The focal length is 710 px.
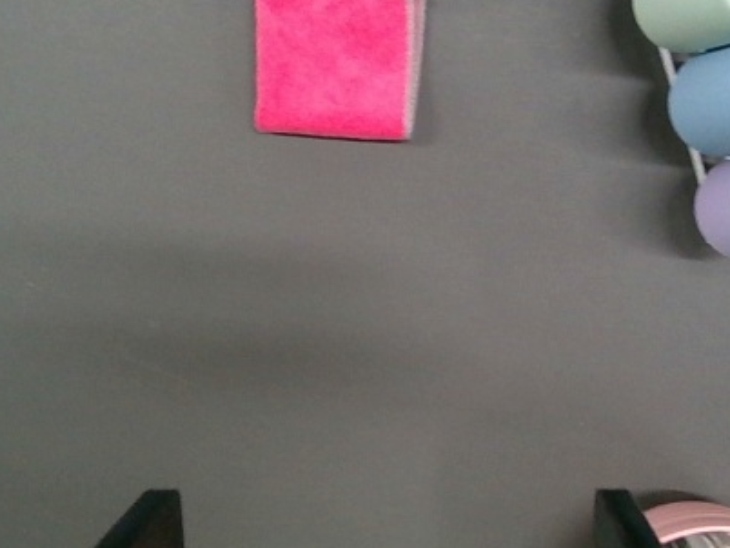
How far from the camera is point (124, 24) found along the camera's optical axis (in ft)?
1.831

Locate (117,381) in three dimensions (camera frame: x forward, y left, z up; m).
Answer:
(0.640, 0.218, -0.095)

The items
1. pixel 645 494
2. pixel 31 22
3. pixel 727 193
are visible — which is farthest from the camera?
pixel 645 494

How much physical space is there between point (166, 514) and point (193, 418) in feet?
1.683

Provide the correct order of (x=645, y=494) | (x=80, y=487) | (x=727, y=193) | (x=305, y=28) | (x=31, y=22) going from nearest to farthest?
(x=727, y=193) < (x=305, y=28) < (x=31, y=22) < (x=645, y=494) < (x=80, y=487)

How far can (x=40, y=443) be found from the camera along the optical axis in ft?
2.180

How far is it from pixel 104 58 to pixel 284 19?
5.97 inches

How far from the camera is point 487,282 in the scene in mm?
579

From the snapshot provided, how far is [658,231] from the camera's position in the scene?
1.812ft

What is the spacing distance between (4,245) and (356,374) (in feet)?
1.044

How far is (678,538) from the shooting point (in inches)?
21.51

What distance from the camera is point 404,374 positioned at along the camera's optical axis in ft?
1.995

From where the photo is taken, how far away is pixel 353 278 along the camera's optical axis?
590 millimetres

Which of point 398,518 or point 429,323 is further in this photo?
point 398,518

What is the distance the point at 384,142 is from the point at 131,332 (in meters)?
0.275

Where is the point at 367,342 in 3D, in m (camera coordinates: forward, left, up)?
(0.604, -0.003, -0.058)

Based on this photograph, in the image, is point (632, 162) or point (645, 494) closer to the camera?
point (632, 162)

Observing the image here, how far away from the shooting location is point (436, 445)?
622 mm

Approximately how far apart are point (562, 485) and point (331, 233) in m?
0.305

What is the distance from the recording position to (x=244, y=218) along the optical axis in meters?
0.587

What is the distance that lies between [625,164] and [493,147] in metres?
0.106

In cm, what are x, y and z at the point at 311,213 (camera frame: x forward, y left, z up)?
(58.0, 4.3, 5.0)

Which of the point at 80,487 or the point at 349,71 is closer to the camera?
the point at 349,71
